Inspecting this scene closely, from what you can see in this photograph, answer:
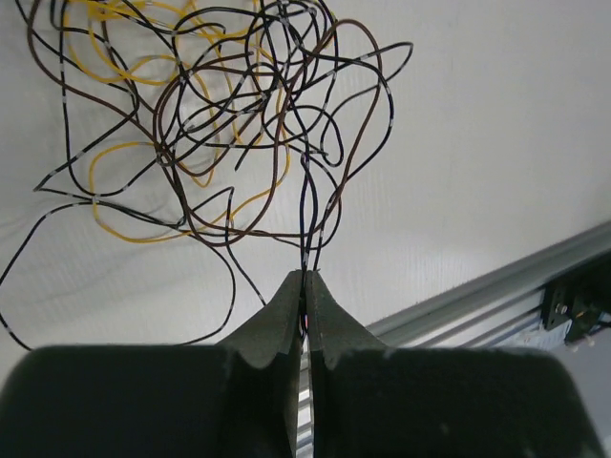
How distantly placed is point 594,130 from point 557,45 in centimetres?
11.6

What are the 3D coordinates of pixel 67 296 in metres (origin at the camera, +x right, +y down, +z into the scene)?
(-0.127, 0.032, 0.213)

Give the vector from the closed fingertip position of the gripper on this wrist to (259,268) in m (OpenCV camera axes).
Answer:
(-0.023, 0.003, 0.108)

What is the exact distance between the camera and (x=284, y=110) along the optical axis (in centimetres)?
22.4

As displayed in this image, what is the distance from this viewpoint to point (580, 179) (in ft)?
1.258

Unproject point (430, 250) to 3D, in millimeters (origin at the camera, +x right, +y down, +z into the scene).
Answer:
(118, 10, 323)

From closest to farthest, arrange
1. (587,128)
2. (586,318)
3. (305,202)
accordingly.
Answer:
(305,202) → (587,128) → (586,318)

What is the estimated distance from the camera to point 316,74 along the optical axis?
224 mm

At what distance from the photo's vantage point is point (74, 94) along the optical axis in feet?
0.588

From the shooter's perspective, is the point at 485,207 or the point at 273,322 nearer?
the point at 273,322

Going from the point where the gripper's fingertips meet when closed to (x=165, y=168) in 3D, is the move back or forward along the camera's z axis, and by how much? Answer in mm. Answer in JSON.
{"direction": "forward", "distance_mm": 59}

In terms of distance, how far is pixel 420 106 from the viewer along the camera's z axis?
0.865 ft

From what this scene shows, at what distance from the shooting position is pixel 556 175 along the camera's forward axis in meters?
0.362

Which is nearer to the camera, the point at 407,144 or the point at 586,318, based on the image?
the point at 407,144

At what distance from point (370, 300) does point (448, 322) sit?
0.112m

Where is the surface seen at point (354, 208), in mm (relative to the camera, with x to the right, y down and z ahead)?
(43, -22, 272)

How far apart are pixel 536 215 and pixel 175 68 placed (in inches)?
14.22

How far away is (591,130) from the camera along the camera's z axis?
0.360 meters

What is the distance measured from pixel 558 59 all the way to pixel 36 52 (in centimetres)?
37.0

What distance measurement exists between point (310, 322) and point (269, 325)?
1.0 centimetres

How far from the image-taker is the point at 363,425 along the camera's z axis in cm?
2.9

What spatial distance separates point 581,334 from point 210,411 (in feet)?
2.080

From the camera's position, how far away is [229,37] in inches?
7.74

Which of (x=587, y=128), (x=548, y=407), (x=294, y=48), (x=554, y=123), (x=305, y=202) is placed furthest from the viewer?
(x=587, y=128)

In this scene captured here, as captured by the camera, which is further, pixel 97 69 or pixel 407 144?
pixel 407 144

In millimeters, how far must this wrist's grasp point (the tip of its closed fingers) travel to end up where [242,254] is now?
104

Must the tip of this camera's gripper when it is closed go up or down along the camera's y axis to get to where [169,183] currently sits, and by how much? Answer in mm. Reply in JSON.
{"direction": "up", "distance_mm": 48}
